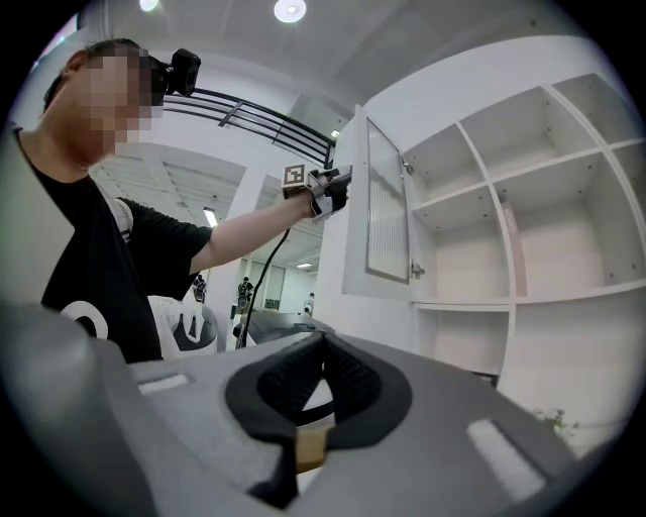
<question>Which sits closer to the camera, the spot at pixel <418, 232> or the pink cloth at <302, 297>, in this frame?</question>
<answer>can't see any pink cloth</answer>
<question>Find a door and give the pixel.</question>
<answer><384, 202></answer>
